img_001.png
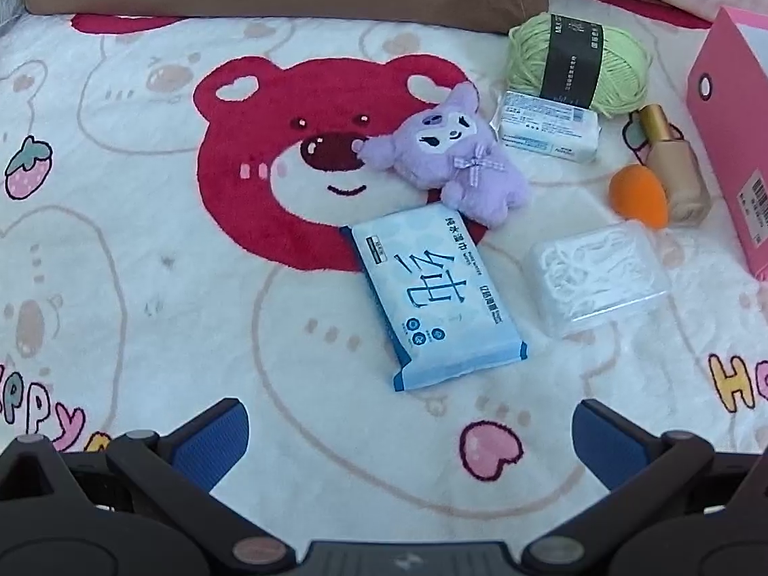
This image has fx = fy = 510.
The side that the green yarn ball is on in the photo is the right.
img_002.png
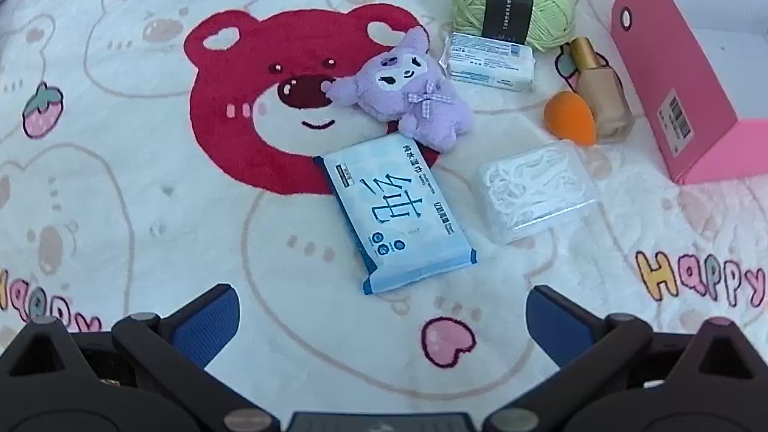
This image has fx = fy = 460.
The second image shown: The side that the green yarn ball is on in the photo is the right.
